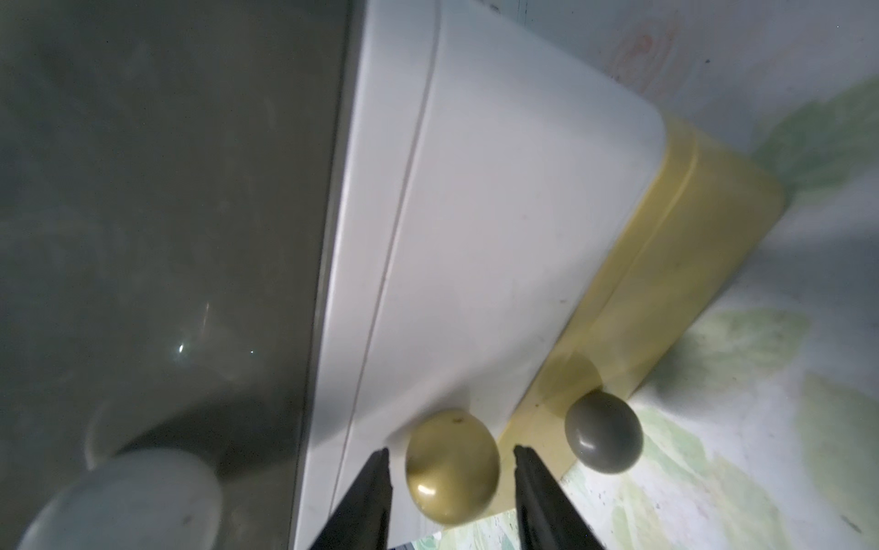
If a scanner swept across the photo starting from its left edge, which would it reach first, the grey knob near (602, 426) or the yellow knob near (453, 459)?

the yellow knob

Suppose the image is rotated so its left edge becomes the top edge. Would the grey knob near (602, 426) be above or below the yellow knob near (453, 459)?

below

